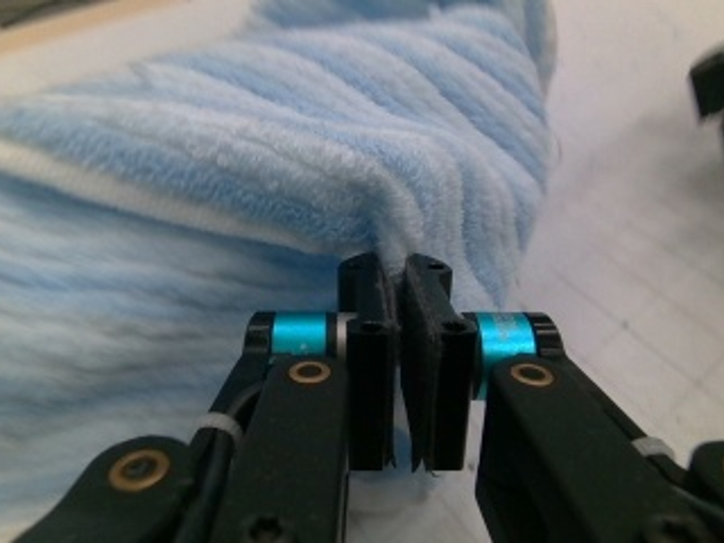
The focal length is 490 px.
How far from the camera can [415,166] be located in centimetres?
11.1

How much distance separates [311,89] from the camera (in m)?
0.14

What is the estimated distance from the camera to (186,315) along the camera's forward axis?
118mm

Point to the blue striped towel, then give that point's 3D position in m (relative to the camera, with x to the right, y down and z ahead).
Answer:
(204,184), at (-0.034, -0.019, 0.104)

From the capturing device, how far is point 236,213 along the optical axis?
10.8 cm

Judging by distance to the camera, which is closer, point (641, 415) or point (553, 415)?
point (553, 415)

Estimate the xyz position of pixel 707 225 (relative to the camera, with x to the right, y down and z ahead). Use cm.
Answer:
(12.2, -1.6, 17.8)

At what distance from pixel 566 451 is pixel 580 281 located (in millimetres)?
114

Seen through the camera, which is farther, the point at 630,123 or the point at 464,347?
the point at 630,123

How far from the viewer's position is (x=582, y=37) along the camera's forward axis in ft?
0.86

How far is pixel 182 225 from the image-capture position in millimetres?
116

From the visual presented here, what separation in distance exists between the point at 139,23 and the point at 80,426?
0.784ft

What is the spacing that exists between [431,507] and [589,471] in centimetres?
7.0

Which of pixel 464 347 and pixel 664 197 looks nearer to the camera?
pixel 464 347

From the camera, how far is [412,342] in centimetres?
9.0

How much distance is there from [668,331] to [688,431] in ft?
0.10

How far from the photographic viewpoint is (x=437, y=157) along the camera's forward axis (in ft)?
0.39

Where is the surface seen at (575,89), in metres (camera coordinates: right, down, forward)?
(0.099, -0.085, 0.231)
